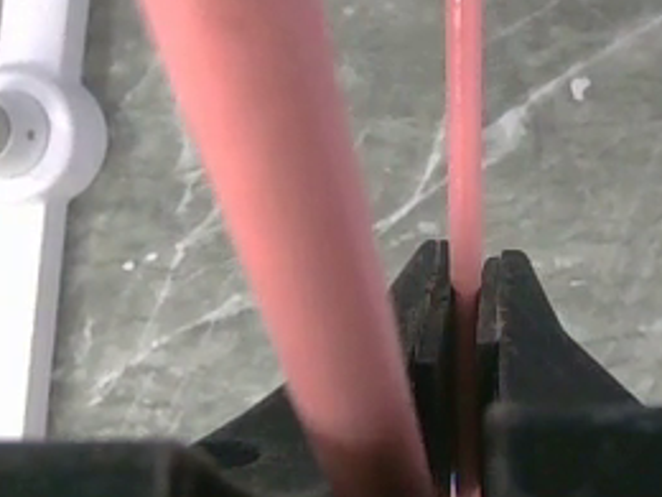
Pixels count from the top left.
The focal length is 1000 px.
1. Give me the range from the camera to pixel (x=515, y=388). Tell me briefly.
Close to 8.9 cm.
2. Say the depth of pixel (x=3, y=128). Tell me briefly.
Approximately 41.6 cm.
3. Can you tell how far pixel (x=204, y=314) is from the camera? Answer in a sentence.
Its depth is about 45.0 cm.
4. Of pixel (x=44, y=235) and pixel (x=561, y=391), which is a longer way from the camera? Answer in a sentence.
My answer is pixel (x=44, y=235).
